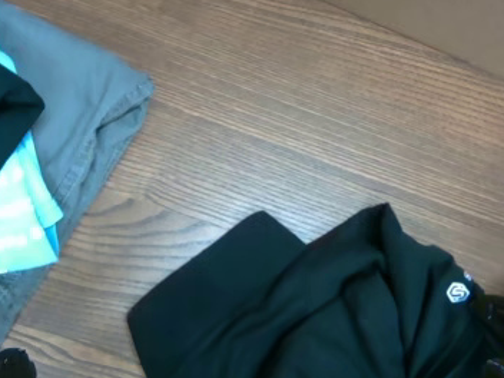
<question>What distance lies between the dark fabric at x=315, y=354 and the tips of the gripper?</question>
<answer>approx. 30.2 cm</answer>
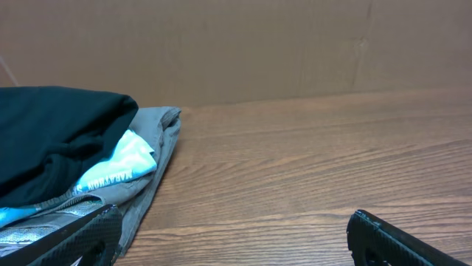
<question>What distance lies between the dark fabric at x=64, y=124 and the tips of the gripper?</question>
<answer>approx. 28.1 cm</answer>
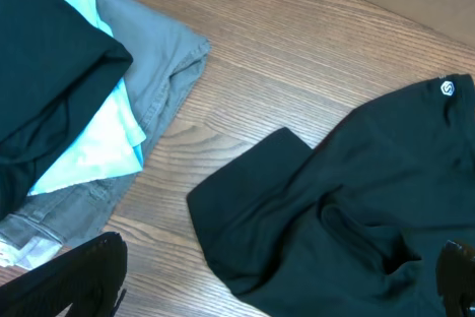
<question>What distance lies between the dark fabric at x=327, y=222 and the tips of the gripper?</question>
<answer>approx. 30.7 cm</answer>
